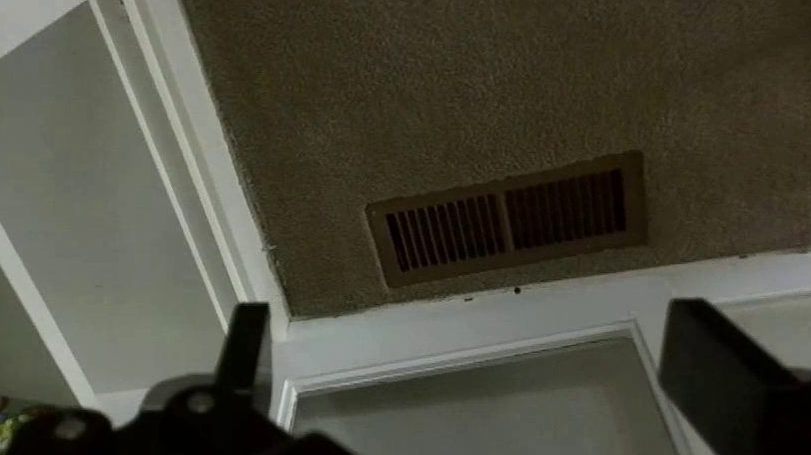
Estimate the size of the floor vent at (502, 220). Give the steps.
True span ~ 33.1 cm
Endpoints: (376, 243), (644, 196)
Span in the image = sqrt((644 - 376)**2 + (243 - 196)**2) = 272 px
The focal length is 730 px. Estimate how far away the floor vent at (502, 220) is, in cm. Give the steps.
Depth = focal length * true span / span in the image = 730 * 33.1 / 272 = 88.8 cm
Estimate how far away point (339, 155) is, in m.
0.89
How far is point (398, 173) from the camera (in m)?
0.90
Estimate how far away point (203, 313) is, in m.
0.91
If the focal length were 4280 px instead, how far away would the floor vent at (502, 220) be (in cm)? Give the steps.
Depth = focal length * true span / span in the image = 4280 * 33.1 / 272 = 520.8 cm
